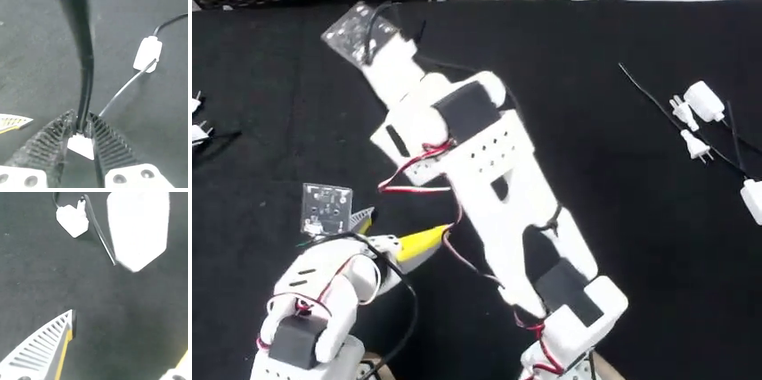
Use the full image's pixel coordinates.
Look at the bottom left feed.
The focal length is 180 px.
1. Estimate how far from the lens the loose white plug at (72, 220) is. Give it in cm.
26.4 cm from the camera.
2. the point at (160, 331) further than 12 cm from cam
yes
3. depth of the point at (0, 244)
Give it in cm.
About 25.2 cm.
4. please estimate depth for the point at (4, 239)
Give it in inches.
Around 10.1 in.
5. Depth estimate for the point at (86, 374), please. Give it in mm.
I'd estimate 192 mm.
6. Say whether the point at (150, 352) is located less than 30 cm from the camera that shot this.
yes
